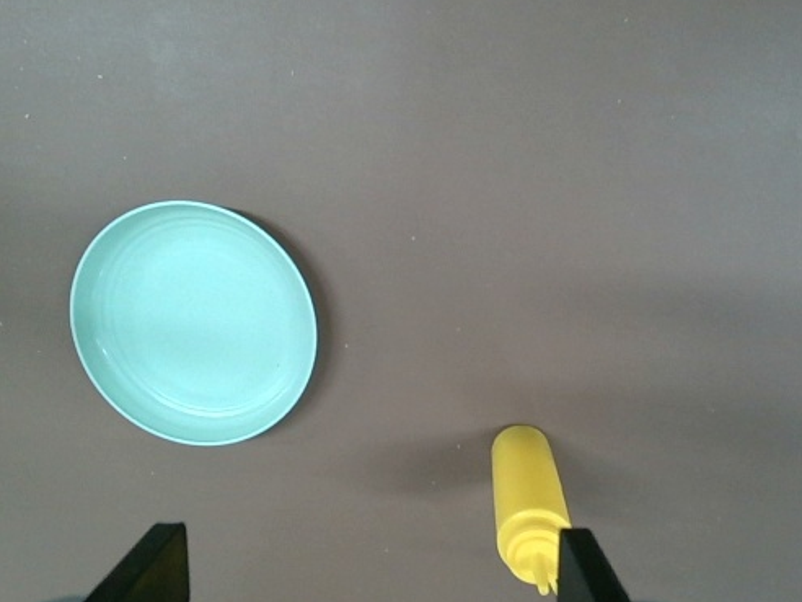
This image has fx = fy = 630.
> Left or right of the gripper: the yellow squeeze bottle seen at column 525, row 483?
right
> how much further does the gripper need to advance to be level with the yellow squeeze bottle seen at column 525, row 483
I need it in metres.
0.224 metres
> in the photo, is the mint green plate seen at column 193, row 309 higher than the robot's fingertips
yes
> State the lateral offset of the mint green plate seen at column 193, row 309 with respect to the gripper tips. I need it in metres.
0.168 metres to the left
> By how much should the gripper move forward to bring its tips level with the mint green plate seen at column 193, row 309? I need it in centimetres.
35.0 centimetres
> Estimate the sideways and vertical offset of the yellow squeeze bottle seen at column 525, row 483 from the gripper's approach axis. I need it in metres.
0.080 metres to the right; 0.075 metres down
